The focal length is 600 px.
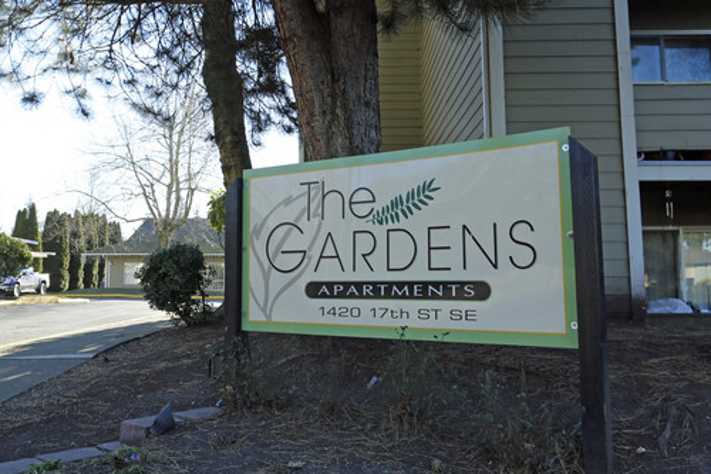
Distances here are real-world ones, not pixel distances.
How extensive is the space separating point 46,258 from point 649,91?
3595 cm

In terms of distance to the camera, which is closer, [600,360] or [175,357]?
[600,360]

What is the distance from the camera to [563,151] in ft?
10.2

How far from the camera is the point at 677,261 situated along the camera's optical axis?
1018 centimetres

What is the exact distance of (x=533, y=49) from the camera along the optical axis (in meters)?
8.16

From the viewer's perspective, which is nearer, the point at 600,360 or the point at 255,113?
the point at 600,360

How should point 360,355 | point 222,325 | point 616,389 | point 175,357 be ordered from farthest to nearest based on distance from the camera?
1. point 222,325
2. point 175,357
3. point 360,355
4. point 616,389

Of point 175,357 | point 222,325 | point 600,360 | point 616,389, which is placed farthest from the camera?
point 222,325

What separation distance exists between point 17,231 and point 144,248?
404 inches

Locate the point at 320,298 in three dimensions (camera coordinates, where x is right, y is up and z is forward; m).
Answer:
(-0.23, -0.41, 4.00)

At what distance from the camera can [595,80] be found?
816 centimetres

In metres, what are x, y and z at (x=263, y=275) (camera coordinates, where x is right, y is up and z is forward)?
(-0.65, -0.27, 4.26)

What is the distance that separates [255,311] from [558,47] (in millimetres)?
6081

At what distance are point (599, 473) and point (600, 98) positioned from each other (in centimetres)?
645

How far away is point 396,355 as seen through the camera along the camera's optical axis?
355 centimetres

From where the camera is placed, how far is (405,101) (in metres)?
13.3

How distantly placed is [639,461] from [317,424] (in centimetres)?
170

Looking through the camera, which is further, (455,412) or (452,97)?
(452,97)

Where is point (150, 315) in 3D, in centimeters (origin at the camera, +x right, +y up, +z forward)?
(-495, -188, 1432)

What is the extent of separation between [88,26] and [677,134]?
8.06 metres

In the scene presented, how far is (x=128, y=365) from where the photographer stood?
5990 mm

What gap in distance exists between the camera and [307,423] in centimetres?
359

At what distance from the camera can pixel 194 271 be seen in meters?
8.07
